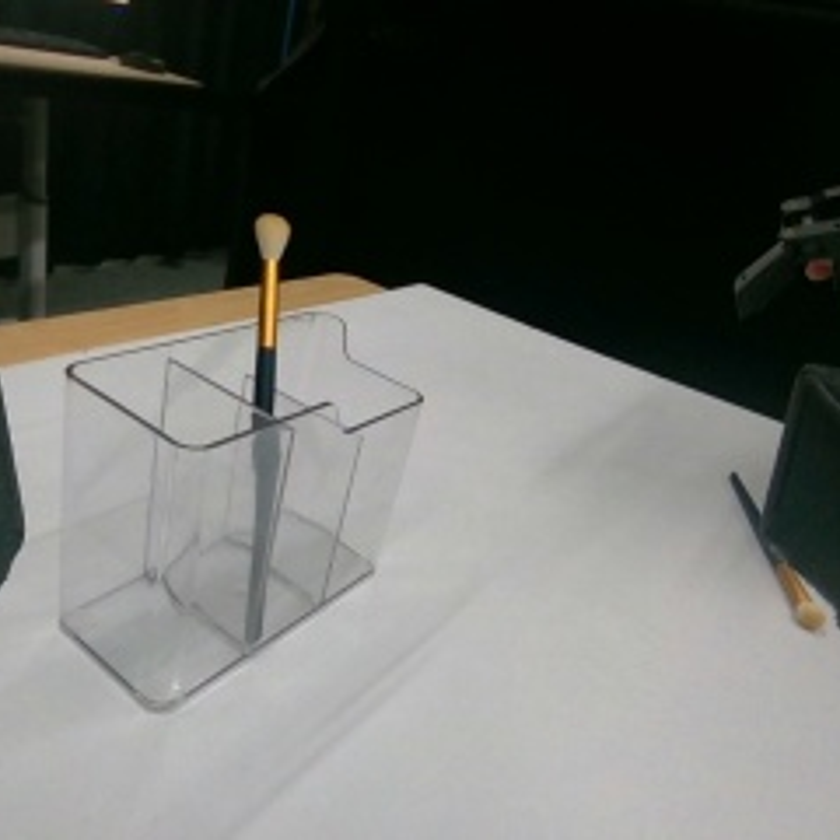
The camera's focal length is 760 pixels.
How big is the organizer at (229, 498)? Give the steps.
Physical span ≈ 12.4 cm
Edge pixels: (241, 327), (241, 659)
Apparent span = 659 - 327 = 332 px
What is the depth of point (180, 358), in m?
0.273
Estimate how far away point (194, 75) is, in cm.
248.8
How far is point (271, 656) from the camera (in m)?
0.283
